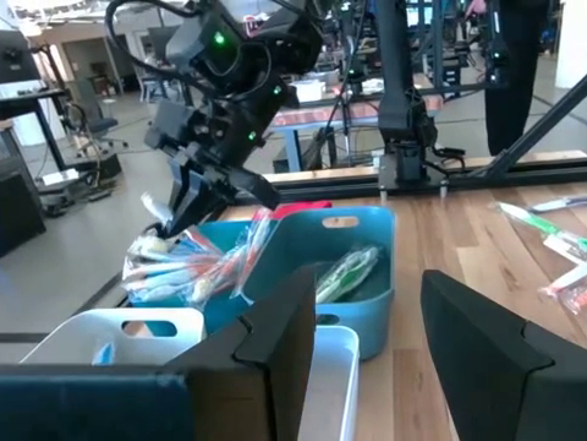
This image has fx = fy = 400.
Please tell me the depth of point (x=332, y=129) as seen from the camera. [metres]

1.776 metres

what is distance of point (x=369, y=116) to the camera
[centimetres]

168.1 centimetres

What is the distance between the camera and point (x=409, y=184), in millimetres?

713 millimetres

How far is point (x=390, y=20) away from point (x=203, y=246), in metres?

0.437 metres

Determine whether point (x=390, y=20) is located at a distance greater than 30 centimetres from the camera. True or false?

true

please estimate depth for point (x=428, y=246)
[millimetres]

537 millimetres

